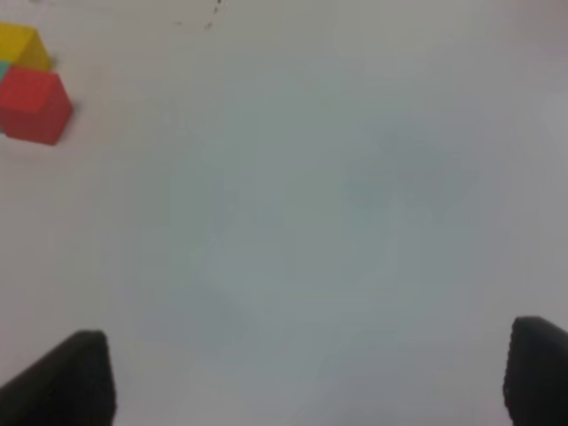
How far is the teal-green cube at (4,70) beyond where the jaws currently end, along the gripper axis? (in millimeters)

~257 mm.

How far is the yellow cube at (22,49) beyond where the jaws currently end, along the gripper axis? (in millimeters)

~275 mm.

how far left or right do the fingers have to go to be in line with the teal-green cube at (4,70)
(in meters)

Left by 0.171 m.

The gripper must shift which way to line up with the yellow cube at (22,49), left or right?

Left.

